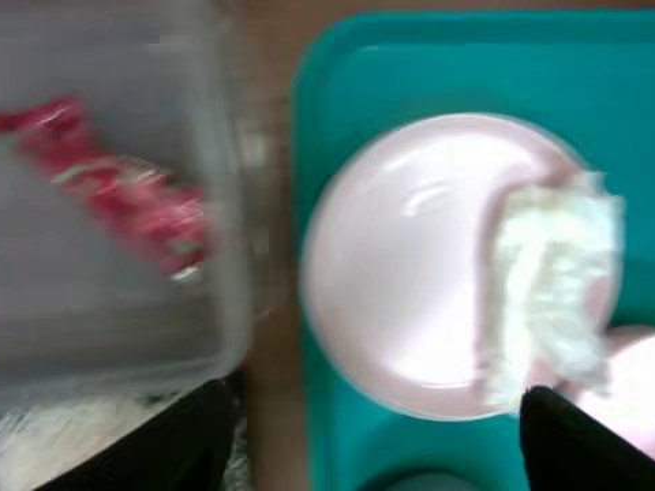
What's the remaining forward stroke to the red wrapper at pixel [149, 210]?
About 13.6 centimetres.
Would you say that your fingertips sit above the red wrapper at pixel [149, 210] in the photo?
No.
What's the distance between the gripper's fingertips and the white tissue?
About 18.7 centimetres.
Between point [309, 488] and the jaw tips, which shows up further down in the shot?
Point [309, 488].
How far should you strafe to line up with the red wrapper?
Left: 11.5 centimetres.
